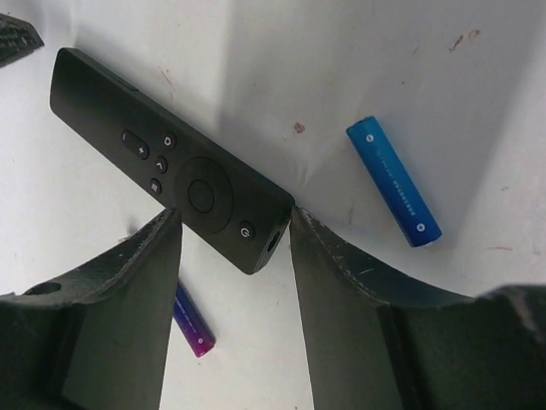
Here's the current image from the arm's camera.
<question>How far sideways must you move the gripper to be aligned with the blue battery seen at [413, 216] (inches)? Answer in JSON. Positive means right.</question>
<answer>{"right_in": 2.2}</answer>
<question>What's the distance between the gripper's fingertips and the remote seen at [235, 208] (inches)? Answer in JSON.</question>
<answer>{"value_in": 0.2}</answer>
